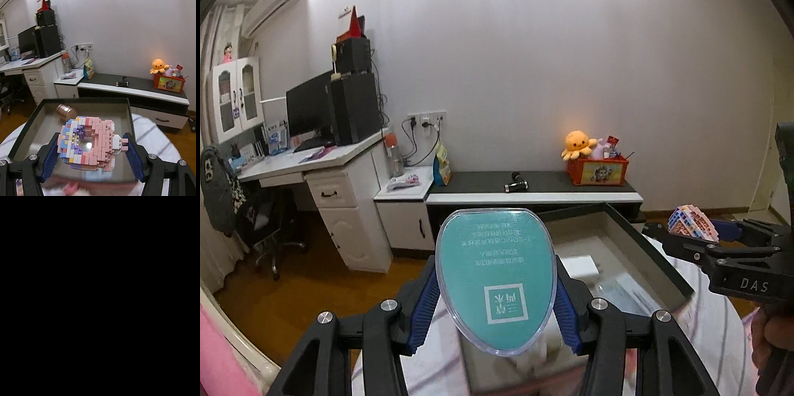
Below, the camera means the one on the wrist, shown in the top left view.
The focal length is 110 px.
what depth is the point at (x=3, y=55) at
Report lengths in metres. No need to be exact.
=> 1.67 metres
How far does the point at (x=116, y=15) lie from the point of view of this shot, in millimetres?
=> 956 millimetres
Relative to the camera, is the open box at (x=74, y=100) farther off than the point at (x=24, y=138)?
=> yes
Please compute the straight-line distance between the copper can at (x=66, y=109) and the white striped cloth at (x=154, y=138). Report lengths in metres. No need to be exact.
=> 0.26 metres
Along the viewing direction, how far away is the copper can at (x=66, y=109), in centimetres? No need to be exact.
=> 32 centimetres
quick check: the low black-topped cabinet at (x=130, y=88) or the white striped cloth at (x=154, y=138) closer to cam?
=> the white striped cloth
